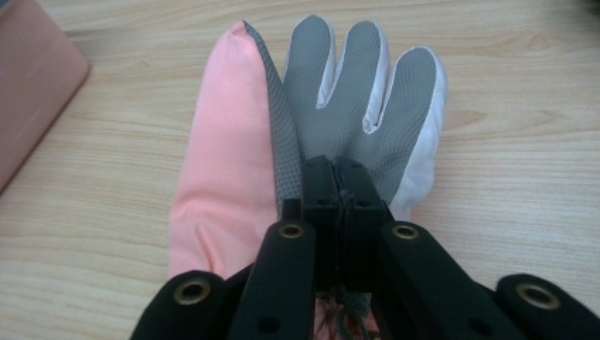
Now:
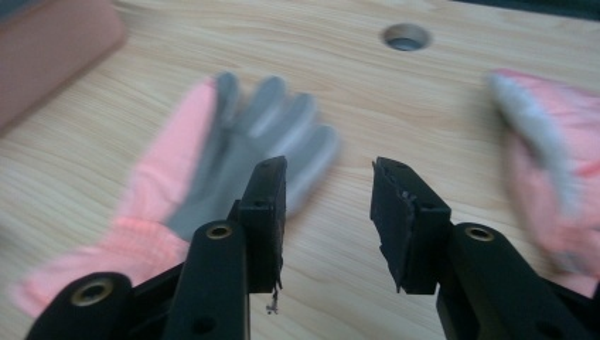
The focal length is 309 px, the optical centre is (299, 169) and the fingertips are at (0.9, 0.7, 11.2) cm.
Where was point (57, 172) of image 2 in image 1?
[67, 256]
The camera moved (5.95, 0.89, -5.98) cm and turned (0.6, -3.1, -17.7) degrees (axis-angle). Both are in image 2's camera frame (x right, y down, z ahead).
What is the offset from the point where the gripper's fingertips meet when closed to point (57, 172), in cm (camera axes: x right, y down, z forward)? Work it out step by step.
In image 1: (67, 256)
Lens distortion: small
With the camera's turn undone = (67, 256) rotated by (-0.6, 3.1, 17.7) degrees = (77, 187)
Disparity in x = 77 − 57 = 20 px
Pixels from centre = 77 − 299 = -222 px
Depth = (focal length × move right − pixels from centre × move ahead) / disparity = (309 × 5.95 − (-222) × (-5.98)) / 20 = (1838.55 − 1327.56) / 20 = 510.99 / 20 = 25.5 cm
Right of the camera ≈ -20.2 cm
Down from the camera ≈ 0.2 cm
From the fingertips = (right, down, depth) − fingertips = (-20.2, 0.2, 25.5) − (0.9, 0.7, 11.2) = (-21.1, -0.5, 14.3) cm
Would closing now pinch that exact spot? no
